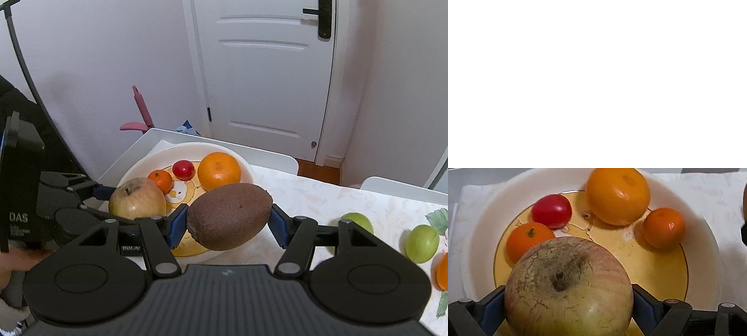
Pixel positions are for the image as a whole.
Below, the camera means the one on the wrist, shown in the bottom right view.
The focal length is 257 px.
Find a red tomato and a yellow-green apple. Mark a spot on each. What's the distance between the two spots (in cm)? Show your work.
Red tomato: at (552, 210), depth ~ 21.3 cm
Yellow-green apple: at (568, 299), depth ~ 11.1 cm
Gap across the image ~ 5.0 cm
Depth gap = 21.3 - 11.1 = 10.2 cm
Distance = sqrt(gap across the image**2 + depth gap**2) = sqrt(5.0**2 + 10.2**2) = 11.4 cm
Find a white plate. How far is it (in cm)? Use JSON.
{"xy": [699, 234], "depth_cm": 19.7}
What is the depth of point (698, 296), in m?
0.169
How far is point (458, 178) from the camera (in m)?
0.243
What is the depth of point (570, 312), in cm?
10.9
